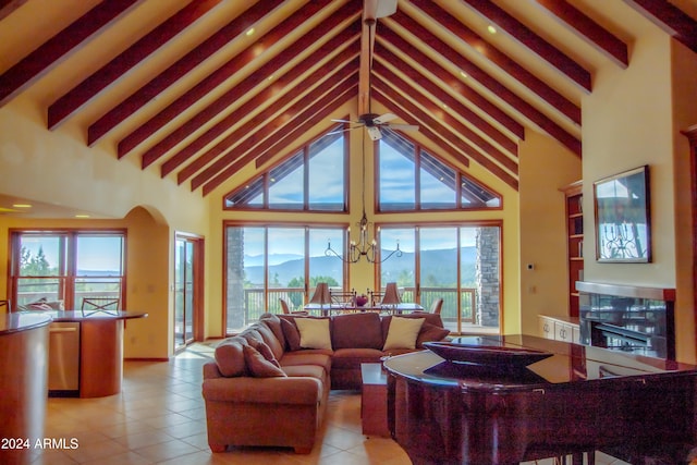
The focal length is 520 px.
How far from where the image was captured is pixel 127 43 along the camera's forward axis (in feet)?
15.9

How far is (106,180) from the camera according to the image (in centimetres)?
616

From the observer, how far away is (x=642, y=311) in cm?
468

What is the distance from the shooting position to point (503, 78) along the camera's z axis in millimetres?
6793

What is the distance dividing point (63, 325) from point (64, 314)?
1.35ft

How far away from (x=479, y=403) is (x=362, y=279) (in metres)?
8.53

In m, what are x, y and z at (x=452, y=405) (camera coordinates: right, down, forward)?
(0.51, 0.84, 2.51)

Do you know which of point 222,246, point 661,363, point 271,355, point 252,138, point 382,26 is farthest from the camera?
point 222,246

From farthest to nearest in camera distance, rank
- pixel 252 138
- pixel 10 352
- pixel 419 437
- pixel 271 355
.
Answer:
pixel 252 138
pixel 271 355
pixel 10 352
pixel 419 437

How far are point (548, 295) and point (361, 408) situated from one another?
4.11 meters

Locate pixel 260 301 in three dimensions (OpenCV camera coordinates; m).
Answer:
(-1.83, 1.43, 10.76)

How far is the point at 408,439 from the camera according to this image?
8.89 feet

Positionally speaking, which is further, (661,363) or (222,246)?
(222,246)

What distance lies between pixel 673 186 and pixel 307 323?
4.26 m

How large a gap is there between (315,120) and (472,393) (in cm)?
866

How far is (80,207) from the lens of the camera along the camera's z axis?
5527 mm

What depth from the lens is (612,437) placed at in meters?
2.58

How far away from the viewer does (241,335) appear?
16.7 ft

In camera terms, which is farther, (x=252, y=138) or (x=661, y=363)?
(x=252, y=138)

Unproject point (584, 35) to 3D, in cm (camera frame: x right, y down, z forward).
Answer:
(224, -188, 491)

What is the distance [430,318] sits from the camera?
22.3 ft

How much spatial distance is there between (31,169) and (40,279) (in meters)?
4.41

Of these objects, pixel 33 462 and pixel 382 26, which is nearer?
pixel 33 462
